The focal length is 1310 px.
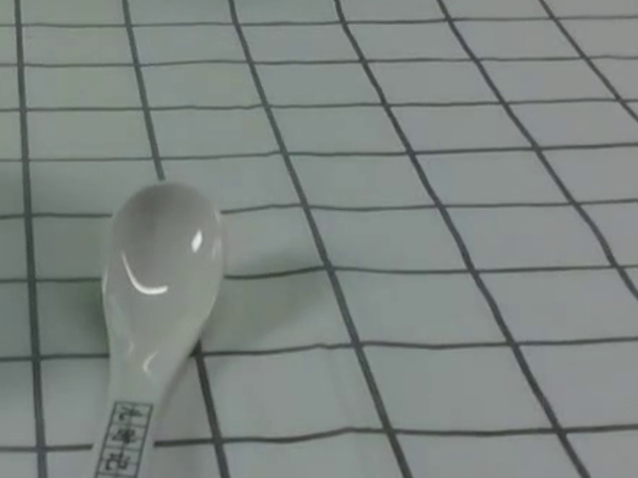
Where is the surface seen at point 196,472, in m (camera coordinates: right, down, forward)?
(-0.032, 0.061, 0.341)

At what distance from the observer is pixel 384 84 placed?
21.99 inches

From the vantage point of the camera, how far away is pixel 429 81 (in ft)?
1.855

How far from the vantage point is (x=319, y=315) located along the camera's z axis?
1.342ft

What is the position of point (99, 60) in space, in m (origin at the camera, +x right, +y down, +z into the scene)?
(-0.092, -0.075, 0.553)

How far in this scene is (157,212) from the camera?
40.2 centimetres

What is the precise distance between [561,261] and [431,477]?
126mm

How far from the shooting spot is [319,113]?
529 millimetres

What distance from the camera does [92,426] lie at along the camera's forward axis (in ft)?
1.153

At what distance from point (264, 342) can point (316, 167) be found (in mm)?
115

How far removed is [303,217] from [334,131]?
68mm

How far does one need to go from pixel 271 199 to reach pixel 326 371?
9.9 cm

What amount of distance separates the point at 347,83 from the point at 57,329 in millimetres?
210

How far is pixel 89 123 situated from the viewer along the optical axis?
0.505 metres

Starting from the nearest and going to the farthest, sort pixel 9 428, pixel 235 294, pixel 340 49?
pixel 9 428 < pixel 235 294 < pixel 340 49

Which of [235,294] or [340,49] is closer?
[235,294]

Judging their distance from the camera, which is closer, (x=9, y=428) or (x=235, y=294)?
(x=9, y=428)

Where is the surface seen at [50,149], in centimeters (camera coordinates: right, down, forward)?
(-9.9, -3.3, 48.4)

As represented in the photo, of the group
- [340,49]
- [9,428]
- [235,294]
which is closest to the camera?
[9,428]

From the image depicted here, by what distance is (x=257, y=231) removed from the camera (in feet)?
1.472

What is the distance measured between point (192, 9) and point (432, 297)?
241mm

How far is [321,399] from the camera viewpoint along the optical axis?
0.373 meters
